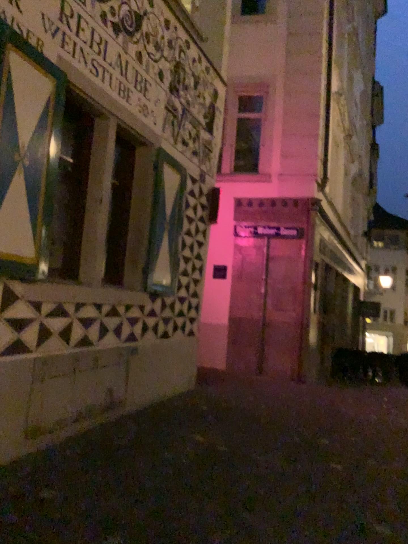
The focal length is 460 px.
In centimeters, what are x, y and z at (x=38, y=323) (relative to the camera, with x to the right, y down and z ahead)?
(-124, 43, 342)

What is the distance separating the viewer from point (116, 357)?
4547 millimetres

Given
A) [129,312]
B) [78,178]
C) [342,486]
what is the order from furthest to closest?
[129,312] → [78,178] → [342,486]

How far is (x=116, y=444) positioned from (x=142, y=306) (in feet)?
5.24

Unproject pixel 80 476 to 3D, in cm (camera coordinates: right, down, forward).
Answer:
(-83, 142, 309)

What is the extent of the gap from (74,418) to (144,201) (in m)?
2.30

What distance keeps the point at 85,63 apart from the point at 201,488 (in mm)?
3405

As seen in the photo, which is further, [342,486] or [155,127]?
[155,127]

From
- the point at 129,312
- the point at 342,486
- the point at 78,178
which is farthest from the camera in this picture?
the point at 129,312

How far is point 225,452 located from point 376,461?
4.17 feet

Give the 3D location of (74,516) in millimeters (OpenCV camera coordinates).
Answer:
(-715, 1389, 2529)

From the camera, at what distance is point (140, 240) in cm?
489

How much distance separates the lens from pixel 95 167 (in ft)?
14.0

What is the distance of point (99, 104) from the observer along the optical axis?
3977 mm

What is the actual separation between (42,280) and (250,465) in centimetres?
213

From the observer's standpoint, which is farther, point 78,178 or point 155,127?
point 155,127

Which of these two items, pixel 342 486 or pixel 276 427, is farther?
pixel 276 427

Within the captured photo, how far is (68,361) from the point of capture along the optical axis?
3.79 meters

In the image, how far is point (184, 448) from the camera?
3803mm

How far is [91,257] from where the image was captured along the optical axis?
4.17 m

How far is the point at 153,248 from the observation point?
4930 mm

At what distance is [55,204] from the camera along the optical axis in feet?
11.2

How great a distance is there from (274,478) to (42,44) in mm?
3611
